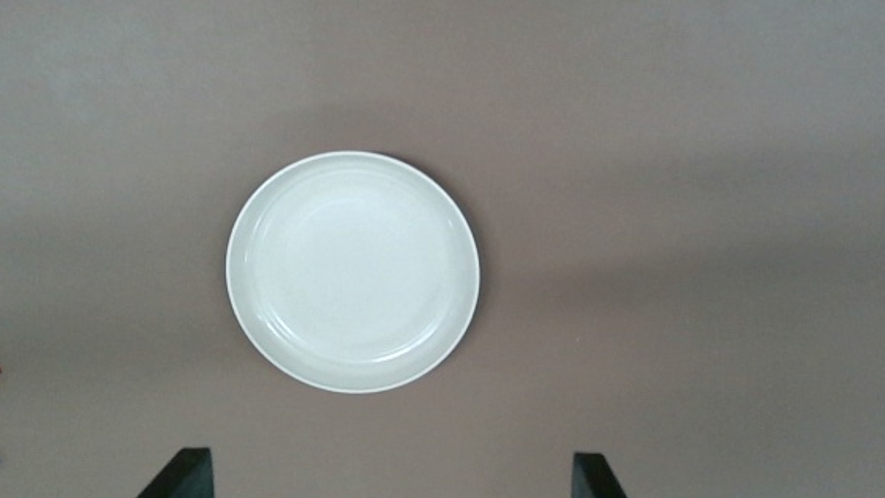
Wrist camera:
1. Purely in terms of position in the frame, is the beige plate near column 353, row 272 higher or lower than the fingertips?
higher
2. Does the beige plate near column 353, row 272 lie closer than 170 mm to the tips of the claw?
no
